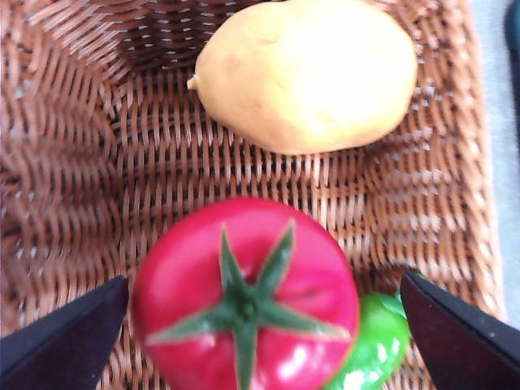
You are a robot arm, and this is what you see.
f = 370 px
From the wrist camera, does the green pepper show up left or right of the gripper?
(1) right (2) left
(1) right
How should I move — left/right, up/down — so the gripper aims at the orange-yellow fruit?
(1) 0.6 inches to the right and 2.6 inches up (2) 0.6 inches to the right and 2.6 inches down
(1) 0.6 inches to the right and 2.6 inches up
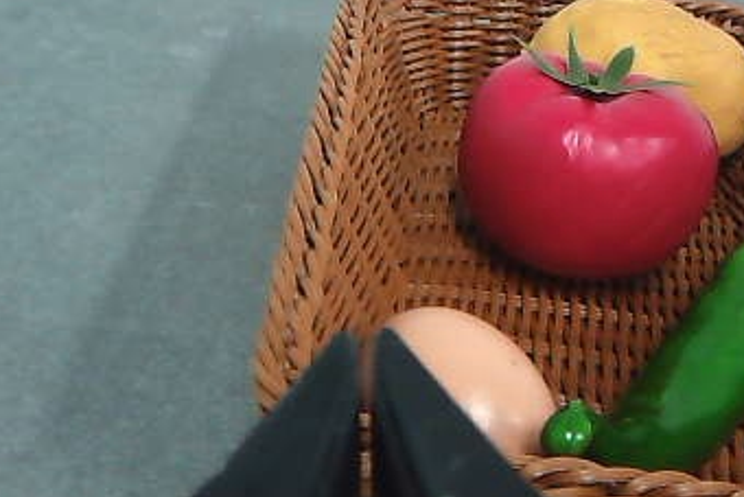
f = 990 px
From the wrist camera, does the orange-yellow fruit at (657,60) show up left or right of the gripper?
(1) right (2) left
(1) right
